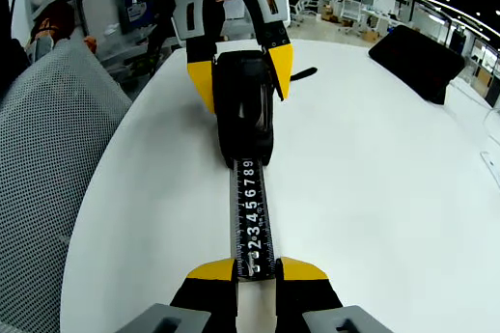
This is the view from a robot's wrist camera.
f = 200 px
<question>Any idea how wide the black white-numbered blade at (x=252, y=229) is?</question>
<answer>22 millimeters.</answer>
